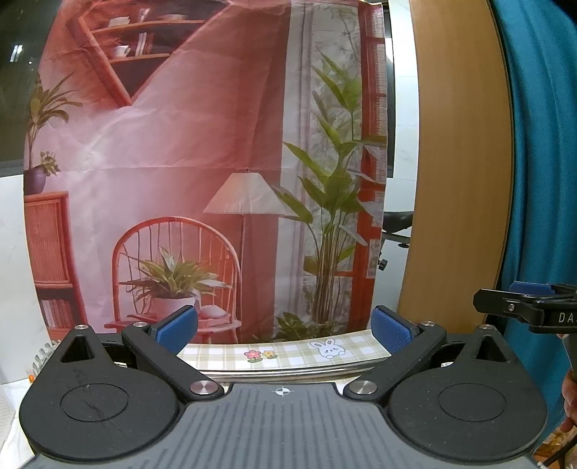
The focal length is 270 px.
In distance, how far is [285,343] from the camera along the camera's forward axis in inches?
27.30

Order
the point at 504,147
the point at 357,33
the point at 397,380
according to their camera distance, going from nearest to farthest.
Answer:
1. the point at 397,380
2. the point at 504,147
3. the point at 357,33

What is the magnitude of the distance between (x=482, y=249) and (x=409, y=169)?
74.6 centimetres

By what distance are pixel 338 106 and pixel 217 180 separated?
0.446 m

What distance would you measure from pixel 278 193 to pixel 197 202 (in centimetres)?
23.6

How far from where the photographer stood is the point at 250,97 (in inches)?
27.35

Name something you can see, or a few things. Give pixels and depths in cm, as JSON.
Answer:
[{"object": "checked desk", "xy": [288, 352], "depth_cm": 65.2}]

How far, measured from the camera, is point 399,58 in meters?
1.187

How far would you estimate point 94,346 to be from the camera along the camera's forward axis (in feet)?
0.224

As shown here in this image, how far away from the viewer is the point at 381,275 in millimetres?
1217

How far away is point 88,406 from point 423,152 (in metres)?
0.874

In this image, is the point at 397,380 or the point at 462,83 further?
the point at 462,83

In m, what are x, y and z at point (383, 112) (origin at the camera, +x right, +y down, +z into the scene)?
(0.351, -0.459, 0.818)

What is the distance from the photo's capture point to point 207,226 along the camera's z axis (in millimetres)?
748

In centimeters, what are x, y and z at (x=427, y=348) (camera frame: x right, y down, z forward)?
(4.7, 3.4, 7.5)

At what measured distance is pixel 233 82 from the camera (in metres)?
0.670

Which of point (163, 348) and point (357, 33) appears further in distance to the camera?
point (357, 33)

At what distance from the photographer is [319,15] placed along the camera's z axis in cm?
67.9
